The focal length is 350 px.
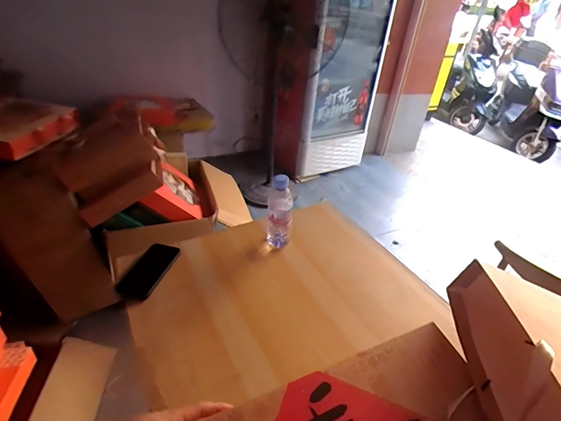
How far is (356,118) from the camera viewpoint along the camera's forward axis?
106.47 inches

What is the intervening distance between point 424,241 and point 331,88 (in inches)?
47.39

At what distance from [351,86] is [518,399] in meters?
2.367

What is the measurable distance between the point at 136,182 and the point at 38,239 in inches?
14.84

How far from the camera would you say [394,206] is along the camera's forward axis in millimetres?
2558

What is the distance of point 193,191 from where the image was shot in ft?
5.632

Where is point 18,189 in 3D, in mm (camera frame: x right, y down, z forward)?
(-778, -62, 1037)

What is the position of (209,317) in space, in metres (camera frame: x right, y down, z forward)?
(-0.138, 0.208, 0.683)

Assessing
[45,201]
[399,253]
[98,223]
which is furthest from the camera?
[399,253]

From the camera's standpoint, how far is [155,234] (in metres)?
1.379

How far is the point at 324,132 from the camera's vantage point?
2.618 m

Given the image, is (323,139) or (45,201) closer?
(45,201)

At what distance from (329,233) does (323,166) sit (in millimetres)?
1849

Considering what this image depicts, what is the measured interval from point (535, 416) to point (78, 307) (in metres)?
1.478

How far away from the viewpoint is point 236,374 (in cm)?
59.0

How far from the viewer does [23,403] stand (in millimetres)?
1194

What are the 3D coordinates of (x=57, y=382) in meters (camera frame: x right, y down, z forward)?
(-0.791, 0.610, 1.240)

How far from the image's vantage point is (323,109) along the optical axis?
2.495m

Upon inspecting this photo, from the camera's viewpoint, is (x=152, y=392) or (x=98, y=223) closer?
(x=152, y=392)

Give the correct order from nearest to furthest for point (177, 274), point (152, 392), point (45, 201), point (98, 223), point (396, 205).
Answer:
1. point (152, 392)
2. point (177, 274)
3. point (45, 201)
4. point (98, 223)
5. point (396, 205)

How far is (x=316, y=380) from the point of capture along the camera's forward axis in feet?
1.559

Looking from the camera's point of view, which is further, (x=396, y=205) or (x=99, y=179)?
(x=396, y=205)

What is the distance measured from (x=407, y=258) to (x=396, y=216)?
46.6 cm
